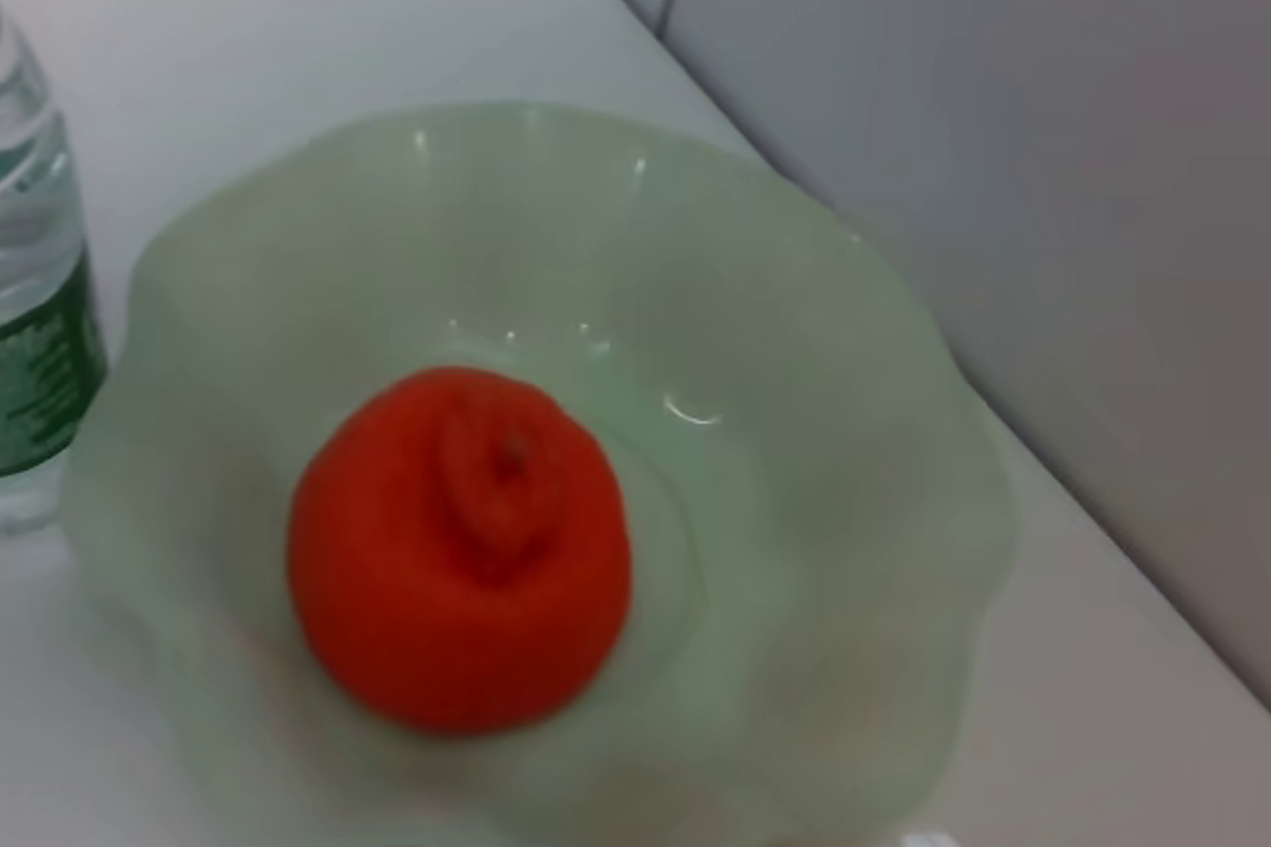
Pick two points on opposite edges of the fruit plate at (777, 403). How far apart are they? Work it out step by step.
True size ≈ 21.0 cm
Edges: (108, 381), (972, 647)
Size in the image = √((972 - 108)² + (647 - 381)²) = 904 px
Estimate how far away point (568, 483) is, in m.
0.323
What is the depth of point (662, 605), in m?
0.371
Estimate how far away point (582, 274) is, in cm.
40.2
